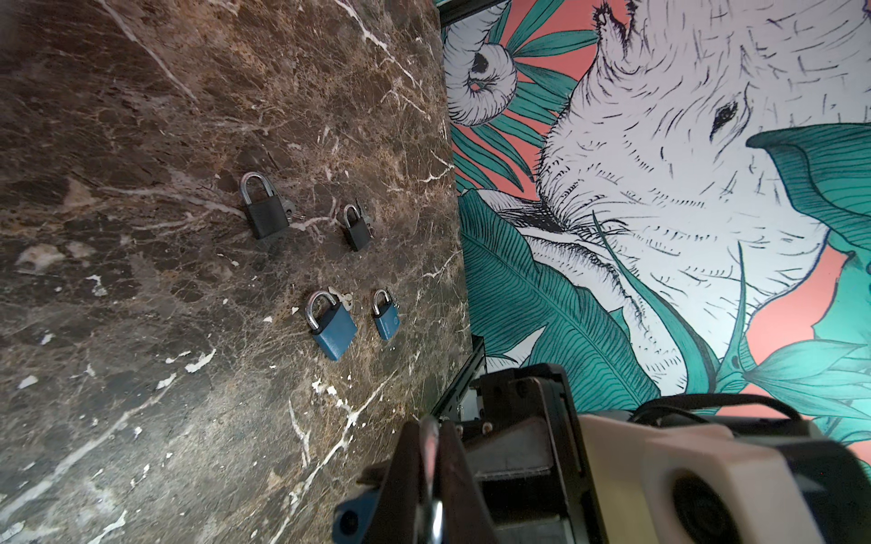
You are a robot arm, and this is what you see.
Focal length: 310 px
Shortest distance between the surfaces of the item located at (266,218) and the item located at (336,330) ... 65 millimetres
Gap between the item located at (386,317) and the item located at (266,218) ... 153 millimetres
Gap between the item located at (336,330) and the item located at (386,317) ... 55 millimetres
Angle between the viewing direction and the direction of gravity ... 64°
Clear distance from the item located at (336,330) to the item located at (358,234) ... 63 millimetres
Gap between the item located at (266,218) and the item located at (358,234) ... 85 millimetres
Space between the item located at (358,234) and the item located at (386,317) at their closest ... 67 millimetres
